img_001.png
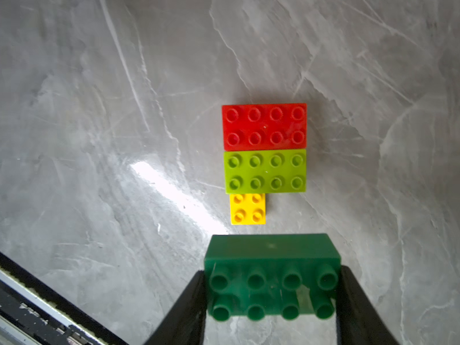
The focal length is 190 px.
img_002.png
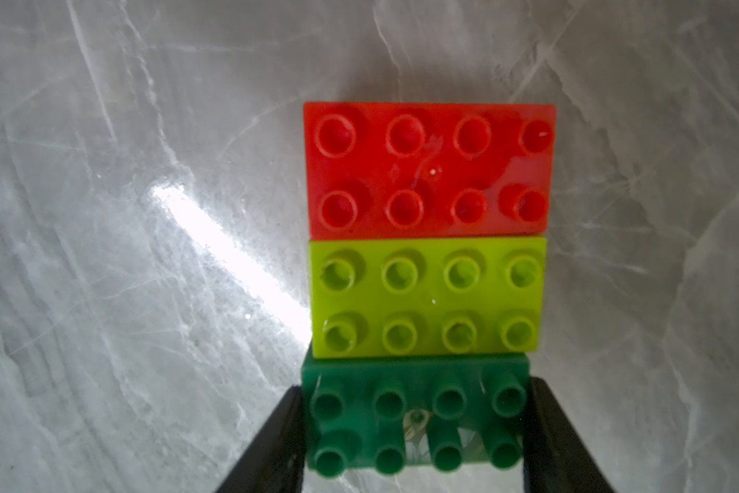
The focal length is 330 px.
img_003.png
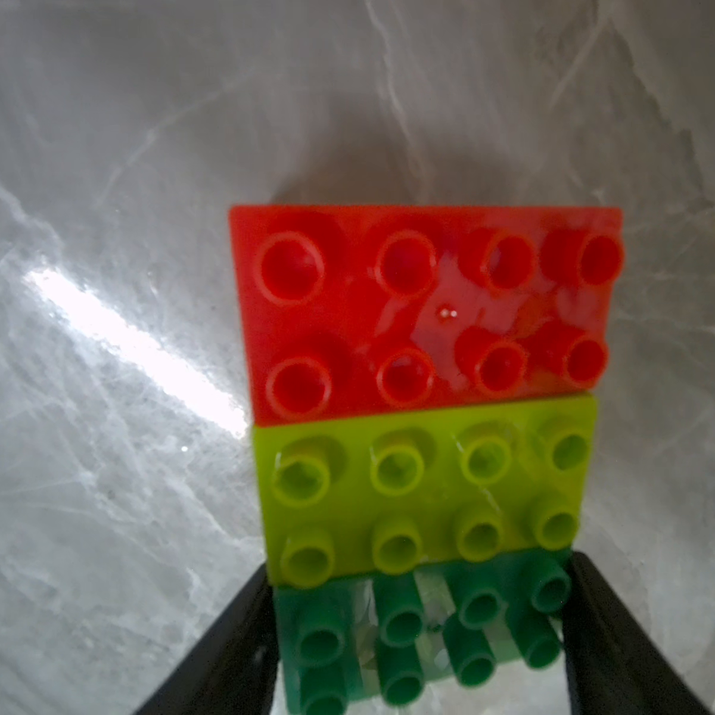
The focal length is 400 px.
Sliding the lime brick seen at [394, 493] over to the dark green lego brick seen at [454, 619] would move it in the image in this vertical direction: down.
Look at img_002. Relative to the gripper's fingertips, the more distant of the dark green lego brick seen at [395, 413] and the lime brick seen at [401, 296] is the lime brick.
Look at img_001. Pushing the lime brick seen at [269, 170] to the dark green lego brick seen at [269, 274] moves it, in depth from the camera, closer
